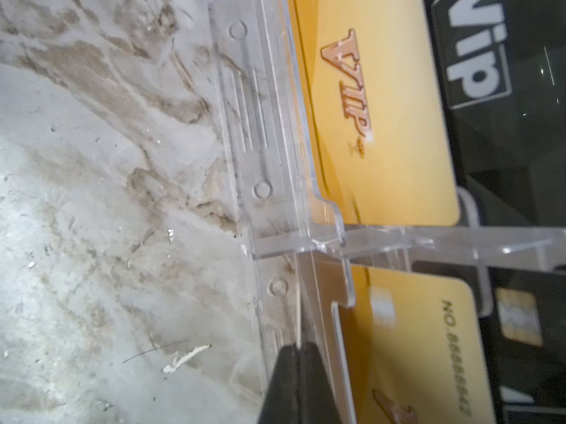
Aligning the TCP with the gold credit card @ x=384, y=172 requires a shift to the right.
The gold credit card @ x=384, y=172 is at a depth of 97mm.
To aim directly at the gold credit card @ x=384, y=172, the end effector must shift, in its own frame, up.
